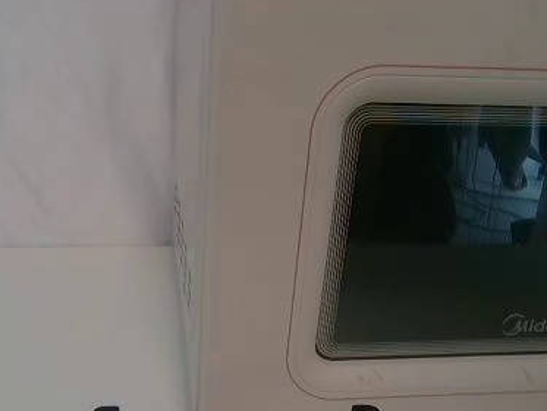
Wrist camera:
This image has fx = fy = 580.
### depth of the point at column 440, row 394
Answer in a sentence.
The depth is 0.309 m.

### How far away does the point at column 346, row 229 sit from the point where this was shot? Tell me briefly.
Around 0.263 m.

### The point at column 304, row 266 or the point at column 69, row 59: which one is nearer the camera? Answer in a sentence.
The nearer one is the point at column 304, row 266.

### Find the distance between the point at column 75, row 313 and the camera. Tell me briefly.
Close to 0.443 m.

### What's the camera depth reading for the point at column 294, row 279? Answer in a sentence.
The camera is 0.265 m from the point at column 294, row 279.

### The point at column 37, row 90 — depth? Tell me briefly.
0.492 m from the camera.

